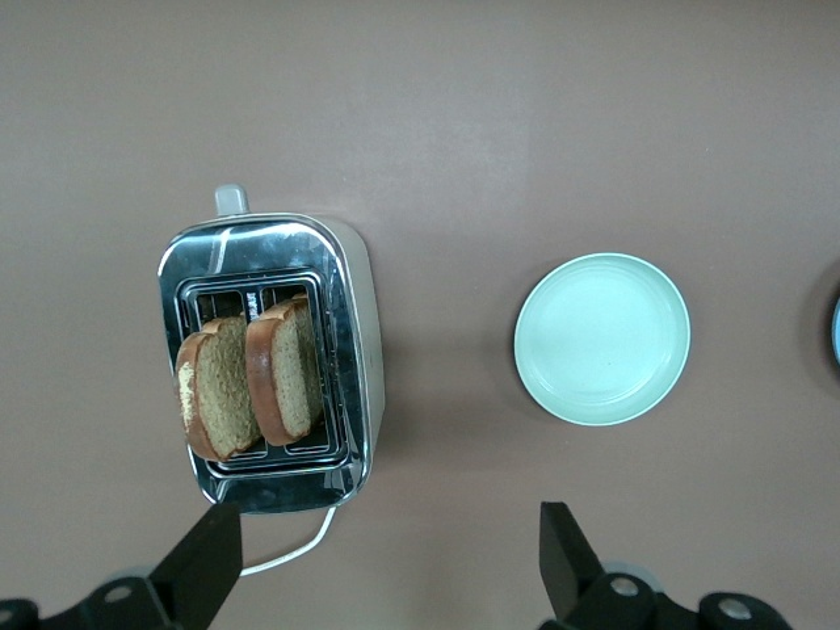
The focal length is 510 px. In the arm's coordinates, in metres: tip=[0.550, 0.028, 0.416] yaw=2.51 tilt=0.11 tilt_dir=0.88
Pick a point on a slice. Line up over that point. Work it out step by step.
Slice: at (217, 414)
Spot straight below the gripper: (417, 302)
Gap right in the picture ≈ -0.148 m
Gap up in the picture ≈ -0.049 m
Picture right, in the arm's axes = (cos(yaw), sin(yaw)) = (cos(2.51), sin(2.51)) = (-0.807, 0.590)
Picture up, in the arm's axes = (-sin(yaw), cos(yaw)) = (-0.590, -0.807)
Move = gap right × picture right + gap up × picture up = -0.148 × (-0.807, 0.590) + (-0.049) × (-0.590, -0.807) = (0.148, -0.048) m
Target = tip + move = (0.550, 0.028) + (0.148, -0.048) = (0.698, -0.020) m
Length of the move = √(0.148² + (-0.048)²) = 0.156 m
Already lined up (within 0.02 m)? 0.156 ≥ 0.02, so no
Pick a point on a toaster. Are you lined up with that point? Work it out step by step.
Toaster: at (238, 263)
Spot straight below the gripper: (417, 302)
Gap right in the picture ≈ -0.133 m
Gap up in the picture ≈ 0.062 m
Picture right, in the arm's axes = (cos(yaw), sin(yaw)) = (cos(2.51), sin(2.51)) = (-0.807, 0.590)
Picture up, in the arm's axes = (-sin(yaw), cos(yaw)) = (-0.590, -0.807)
Move = gap right × picture right + gap up × picture up = -0.133 × (-0.807, 0.590) + 0.062 × (-0.590, -0.807) = (0.071, -0.129) m
Target = tip + move = (0.550, 0.028) + (0.071, -0.129) = (0.621, -0.101) m
Length of the move = √(0.071² + (-0.129)²) = 0.147 m
Lined up (within 0.02 m)? 0.147 ≥ 0.02, so no
